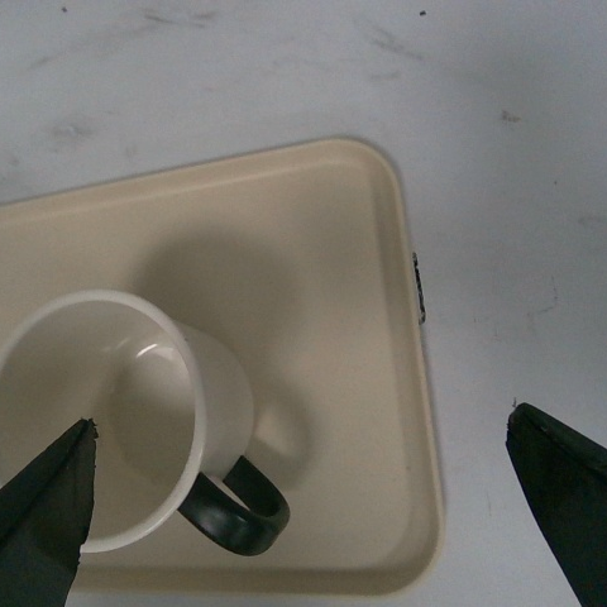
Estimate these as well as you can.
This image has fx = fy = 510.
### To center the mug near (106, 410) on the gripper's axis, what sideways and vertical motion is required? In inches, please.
3.2 left, 4.5 down

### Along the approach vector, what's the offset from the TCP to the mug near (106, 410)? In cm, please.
13.2

